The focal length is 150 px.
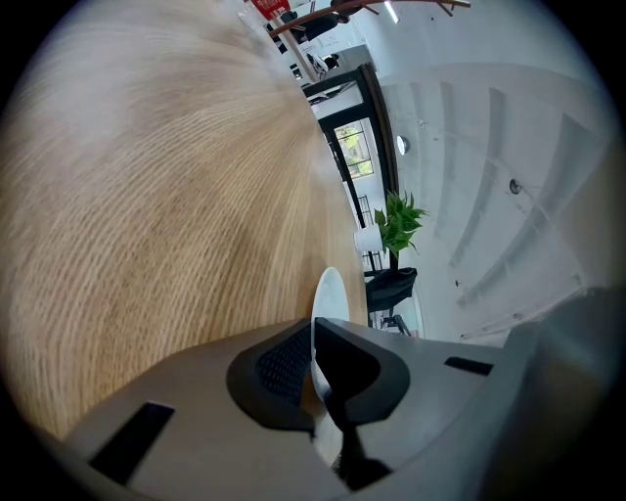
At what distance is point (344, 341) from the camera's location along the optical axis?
2.84 inches

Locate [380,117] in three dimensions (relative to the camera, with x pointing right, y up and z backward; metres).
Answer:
(0.267, 0.507, -0.431)

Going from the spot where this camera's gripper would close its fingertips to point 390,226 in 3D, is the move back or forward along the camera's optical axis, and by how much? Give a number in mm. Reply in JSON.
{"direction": "forward", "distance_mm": 350}

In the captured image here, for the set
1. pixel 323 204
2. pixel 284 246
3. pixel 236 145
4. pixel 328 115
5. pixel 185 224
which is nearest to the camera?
pixel 185 224

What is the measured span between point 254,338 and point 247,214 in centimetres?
7.4

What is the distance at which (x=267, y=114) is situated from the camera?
0.125 meters

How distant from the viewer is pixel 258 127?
0.108 m

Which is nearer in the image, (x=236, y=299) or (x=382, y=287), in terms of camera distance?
(x=236, y=299)

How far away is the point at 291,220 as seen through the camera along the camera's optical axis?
0.138m

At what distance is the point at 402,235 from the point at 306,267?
0.447 m

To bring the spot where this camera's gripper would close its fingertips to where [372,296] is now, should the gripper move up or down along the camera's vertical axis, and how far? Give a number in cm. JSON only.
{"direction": "down", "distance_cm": 34.3}

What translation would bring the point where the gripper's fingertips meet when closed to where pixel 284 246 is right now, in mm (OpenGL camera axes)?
(-31, 55, -9)

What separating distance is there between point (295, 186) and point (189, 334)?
15.9 centimetres

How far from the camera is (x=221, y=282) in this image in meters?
0.063

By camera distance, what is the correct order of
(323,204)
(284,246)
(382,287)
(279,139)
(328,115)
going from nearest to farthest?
(284,246)
(279,139)
(323,204)
(328,115)
(382,287)

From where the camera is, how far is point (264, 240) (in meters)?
0.098

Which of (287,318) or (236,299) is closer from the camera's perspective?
(236,299)

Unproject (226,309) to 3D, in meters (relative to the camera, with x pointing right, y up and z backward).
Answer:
(-0.040, -0.029, -0.061)

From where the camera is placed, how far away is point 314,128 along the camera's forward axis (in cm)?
31.9

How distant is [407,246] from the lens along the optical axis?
463 millimetres

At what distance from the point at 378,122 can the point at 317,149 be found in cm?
40.3

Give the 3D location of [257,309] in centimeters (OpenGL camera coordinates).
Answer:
(-3.2, -3.6, -8.0)

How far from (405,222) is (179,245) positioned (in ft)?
1.817

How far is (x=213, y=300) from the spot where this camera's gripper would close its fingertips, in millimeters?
80

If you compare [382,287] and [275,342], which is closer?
[275,342]

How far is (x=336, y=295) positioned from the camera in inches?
7.54

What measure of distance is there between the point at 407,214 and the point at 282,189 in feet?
1.520
